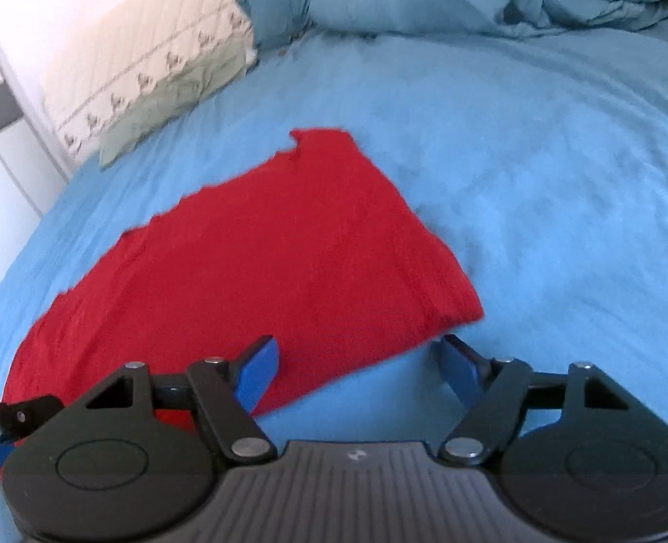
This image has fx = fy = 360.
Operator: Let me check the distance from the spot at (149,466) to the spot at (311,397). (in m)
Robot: 0.113
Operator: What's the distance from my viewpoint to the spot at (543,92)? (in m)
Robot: 0.240
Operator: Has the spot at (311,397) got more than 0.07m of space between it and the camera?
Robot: Yes
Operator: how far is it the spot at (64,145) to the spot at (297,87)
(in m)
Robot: 1.568
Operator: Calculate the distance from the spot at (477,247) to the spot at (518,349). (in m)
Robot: 0.061
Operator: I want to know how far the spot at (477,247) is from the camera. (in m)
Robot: 0.175
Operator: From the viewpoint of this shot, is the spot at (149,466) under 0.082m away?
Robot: Yes
